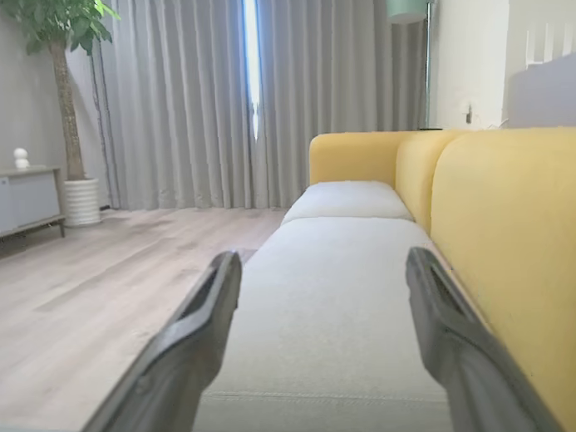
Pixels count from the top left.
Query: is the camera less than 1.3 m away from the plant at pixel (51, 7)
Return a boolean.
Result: False
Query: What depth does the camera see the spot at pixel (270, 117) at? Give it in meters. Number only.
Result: 3.63
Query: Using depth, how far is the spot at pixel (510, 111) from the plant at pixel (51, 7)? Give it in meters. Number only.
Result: 2.97
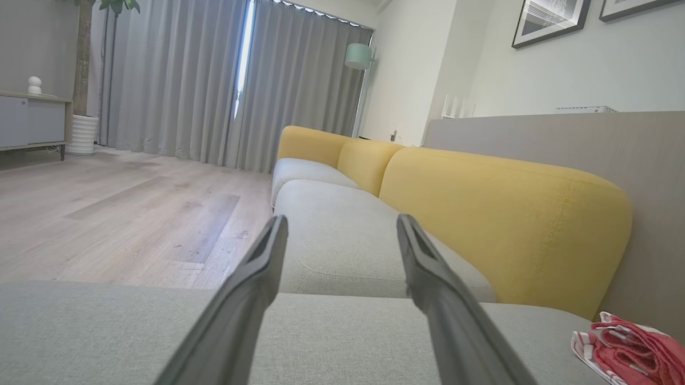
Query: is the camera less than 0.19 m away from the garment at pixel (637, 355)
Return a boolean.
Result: False
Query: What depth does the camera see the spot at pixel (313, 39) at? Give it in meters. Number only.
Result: 3.41
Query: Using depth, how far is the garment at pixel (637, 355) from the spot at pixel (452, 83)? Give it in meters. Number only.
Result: 1.86
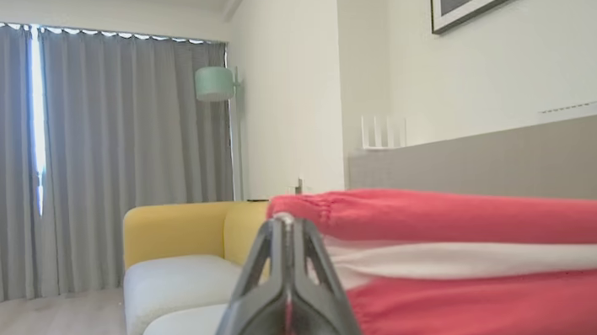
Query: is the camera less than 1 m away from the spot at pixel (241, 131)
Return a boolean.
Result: False
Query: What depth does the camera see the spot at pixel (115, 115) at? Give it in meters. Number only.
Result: 3.24
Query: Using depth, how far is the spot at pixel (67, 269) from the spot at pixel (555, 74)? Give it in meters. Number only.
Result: 3.22
